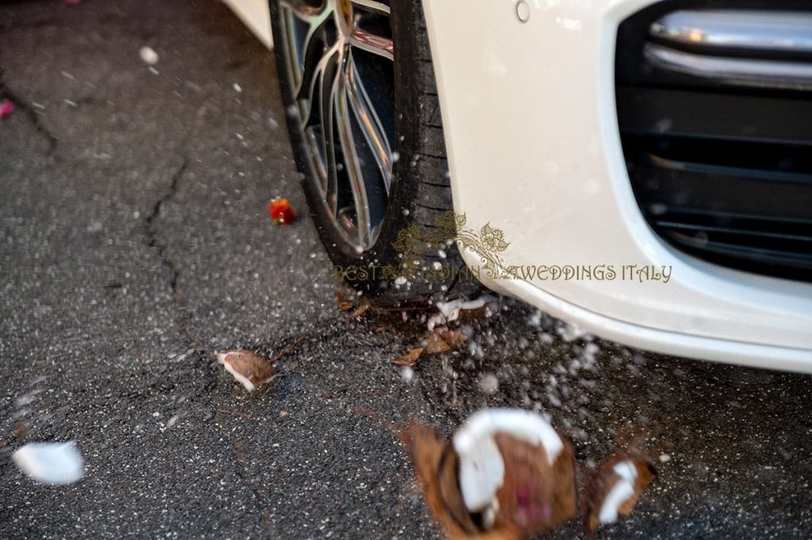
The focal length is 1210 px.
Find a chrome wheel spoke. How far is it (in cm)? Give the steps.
Location: (351, 160)
Edges: (345, 59), (366, 246)
Size in pixels = sqrt((366 - 345)**2 + (246 - 59)**2) = 188 px
True size ~ 18.6 cm
Depth = focal length * true size / size in pixels = 1210 * 18.6 / 188 = 119.7 cm
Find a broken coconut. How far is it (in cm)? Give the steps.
Location: (618, 488)
Edges: (586, 527), (644, 456)
Size in pixels = sqrt((644 - 586)**2 + (527 - 456)**2) = 92 px
True size ~ 7.7 cm
Depth = focal length * true size / size in pixels = 1210 * 7.7 / 92 = 101.3 cm
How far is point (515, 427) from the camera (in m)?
1.080
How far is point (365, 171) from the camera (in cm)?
119.7
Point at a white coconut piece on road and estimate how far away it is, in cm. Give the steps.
Location: (488, 453)
Edges: (460, 482), (538, 414)
Size in pixels = sqrt((538 - 460)**2 + (482 - 414)**2) = 103 px
True size ~ 9.0 cm
Depth = focal length * true size / size in pixels = 1210 * 9.0 / 103 = 105.7 cm
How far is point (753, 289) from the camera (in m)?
0.900
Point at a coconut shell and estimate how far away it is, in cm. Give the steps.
Location: (534, 487)
Edges: (528, 442), (540, 534)
Size in pixels = sqrt((540 - 528)**2 + (534 - 442)**2) = 93 px
True size ~ 7.5 cm
Depth = focal length * true size / size in pixels = 1210 * 7.5 / 93 = 97.6 cm
